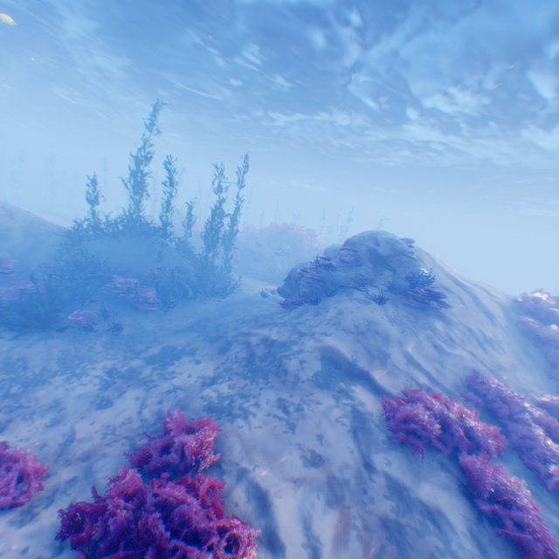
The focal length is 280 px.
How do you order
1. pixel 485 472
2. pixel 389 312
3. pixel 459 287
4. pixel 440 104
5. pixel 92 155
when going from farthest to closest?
1. pixel 92 155
2. pixel 440 104
3. pixel 459 287
4. pixel 389 312
5. pixel 485 472

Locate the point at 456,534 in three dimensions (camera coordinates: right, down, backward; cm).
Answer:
(275, 396, -434)

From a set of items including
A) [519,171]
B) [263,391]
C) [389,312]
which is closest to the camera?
[263,391]

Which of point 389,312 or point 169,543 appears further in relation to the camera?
point 389,312

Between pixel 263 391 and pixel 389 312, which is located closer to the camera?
pixel 263 391

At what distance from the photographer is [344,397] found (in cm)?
647

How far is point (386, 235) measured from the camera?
1147cm

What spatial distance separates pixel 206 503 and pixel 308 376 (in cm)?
360

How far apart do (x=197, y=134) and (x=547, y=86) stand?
103 feet

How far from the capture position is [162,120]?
1212 inches

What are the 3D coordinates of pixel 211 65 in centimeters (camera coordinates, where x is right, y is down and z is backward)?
(-412, -1299, -1700)

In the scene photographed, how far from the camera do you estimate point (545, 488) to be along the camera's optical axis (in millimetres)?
5438

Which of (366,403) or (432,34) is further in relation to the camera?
(432,34)

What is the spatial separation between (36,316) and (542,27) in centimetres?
2041

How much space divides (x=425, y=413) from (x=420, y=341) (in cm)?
299

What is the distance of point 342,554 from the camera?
3998 millimetres

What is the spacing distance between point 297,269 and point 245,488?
27.6 feet

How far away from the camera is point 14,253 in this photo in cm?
1229

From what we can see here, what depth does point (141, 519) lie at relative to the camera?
3676mm

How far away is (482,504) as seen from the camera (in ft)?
14.8

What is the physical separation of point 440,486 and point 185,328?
881 cm

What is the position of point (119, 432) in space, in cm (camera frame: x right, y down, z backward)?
(-357, 341, -622)

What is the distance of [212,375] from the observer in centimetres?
795
